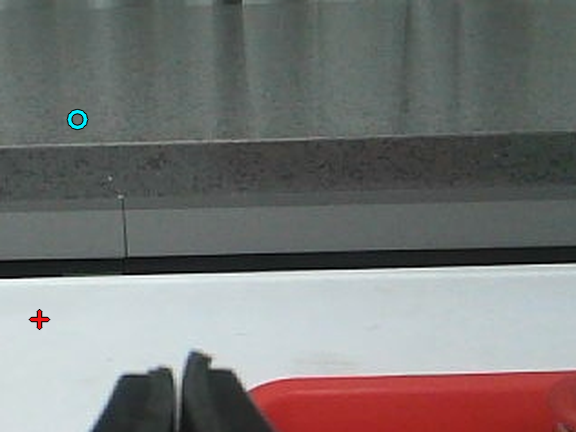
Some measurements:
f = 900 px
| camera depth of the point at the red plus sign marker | 0.552 m. |
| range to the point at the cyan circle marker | 0.623 m. |
